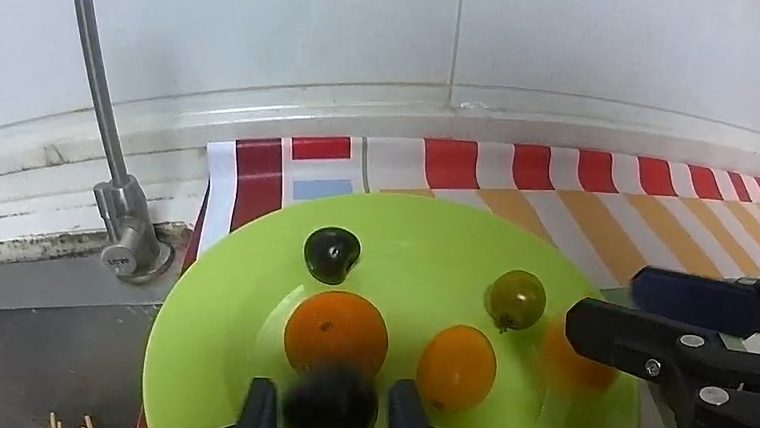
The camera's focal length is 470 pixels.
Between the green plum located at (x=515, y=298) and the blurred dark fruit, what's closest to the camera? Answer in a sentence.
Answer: The blurred dark fruit is the nearer one.
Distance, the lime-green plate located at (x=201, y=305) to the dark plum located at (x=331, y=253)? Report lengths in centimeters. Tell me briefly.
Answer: approx 6.7 centimetres
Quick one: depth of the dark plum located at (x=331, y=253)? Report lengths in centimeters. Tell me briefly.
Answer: Somewhere near 22.9 centimetres.
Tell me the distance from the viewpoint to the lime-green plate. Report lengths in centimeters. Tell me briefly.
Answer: Close to 21.1 centimetres.
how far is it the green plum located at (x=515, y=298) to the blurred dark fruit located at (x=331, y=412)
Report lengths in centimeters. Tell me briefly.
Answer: Looks like 12.5 centimetres.
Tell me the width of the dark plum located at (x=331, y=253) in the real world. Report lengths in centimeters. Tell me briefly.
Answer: 2.7 centimetres
